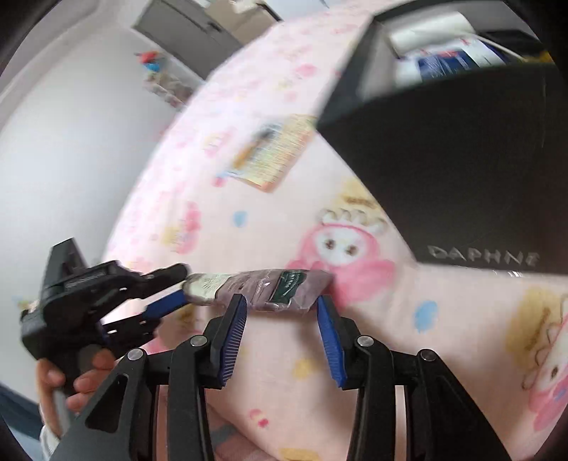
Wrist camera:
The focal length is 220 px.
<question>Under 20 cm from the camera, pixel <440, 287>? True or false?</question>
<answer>true</answer>
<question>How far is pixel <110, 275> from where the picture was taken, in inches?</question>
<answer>~6.1 in</answer>
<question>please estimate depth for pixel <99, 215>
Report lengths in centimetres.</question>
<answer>~154.0 cm</answer>
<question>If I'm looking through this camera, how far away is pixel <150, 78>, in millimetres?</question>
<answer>~1633 mm</answer>
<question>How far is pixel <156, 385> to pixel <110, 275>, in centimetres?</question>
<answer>~14.7 cm</answer>
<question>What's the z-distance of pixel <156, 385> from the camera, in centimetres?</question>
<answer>~6.1 cm</answer>
